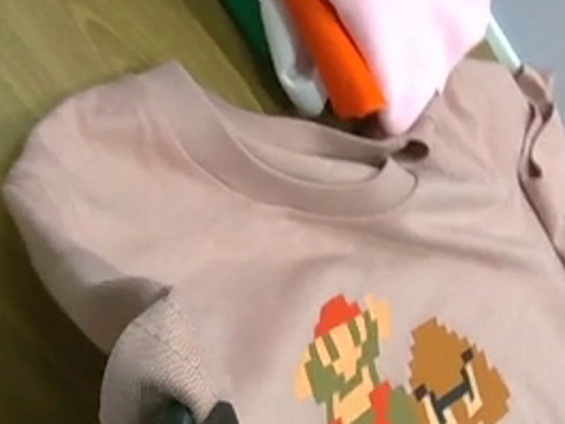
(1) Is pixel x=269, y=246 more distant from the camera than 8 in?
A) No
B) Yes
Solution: B
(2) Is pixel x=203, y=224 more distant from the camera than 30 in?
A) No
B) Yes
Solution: A
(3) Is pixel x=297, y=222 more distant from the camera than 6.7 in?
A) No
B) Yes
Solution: B
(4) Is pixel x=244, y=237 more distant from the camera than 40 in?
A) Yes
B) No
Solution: B
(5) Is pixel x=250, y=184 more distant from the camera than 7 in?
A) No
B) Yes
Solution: B
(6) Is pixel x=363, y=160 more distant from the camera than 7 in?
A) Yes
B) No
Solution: A
